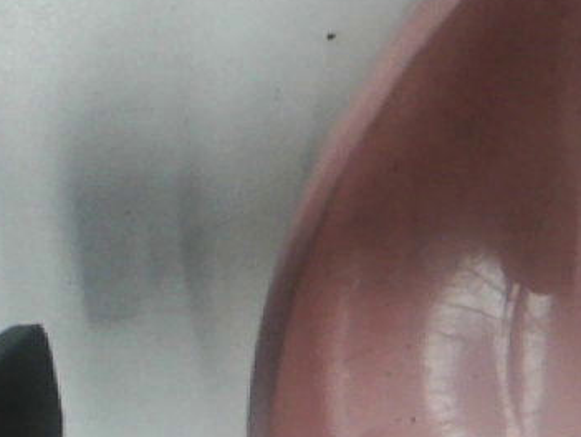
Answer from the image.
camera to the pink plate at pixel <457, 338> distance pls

Looks like 13.8 centimetres.

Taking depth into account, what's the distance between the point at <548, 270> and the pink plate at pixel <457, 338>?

~1.9 centimetres

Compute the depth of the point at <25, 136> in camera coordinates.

13.0 centimetres.

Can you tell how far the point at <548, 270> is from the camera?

Looks like 13.4 centimetres.

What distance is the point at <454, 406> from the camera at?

Estimated at 14.3 centimetres.

